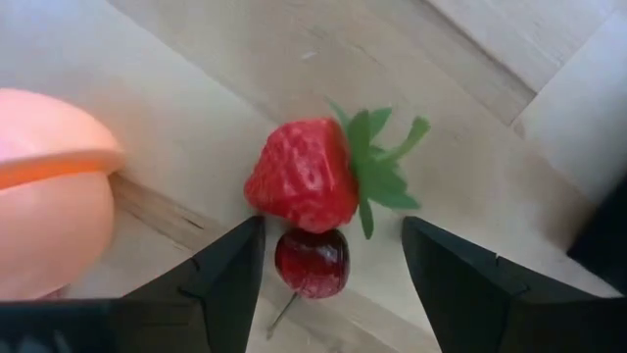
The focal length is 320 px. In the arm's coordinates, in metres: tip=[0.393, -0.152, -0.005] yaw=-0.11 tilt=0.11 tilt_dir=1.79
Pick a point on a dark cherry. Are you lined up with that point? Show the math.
Dark cherry: at (313, 260)
Where the gripper would land: (342, 231)
Gap right in the picture ≈ -0.009 m
Gap up in the picture ≈ -0.006 m
Picture right, in the arm's axes = (cos(yaw), sin(yaw)) = (cos(-0.11), sin(-0.11)) = (0.994, -0.110)
Picture up, in the arm's axes = (-sin(yaw), cos(yaw)) = (0.110, 0.994)
Move = gap right × picture right + gap up × picture up = -0.009 × (0.994, -0.110) + (-0.006) × (0.110, 0.994) = (-0.010, -0.005) m
Goal = tip + move = (0.393, -0.152) + (-0.010, -0.005) = (0.383, -0.157) m
Distance to move = √((-0.010)² + (-0.005)²) = 0.011 m
Lined up (within 0.02 m)? 0.011 < 0.02, so yes
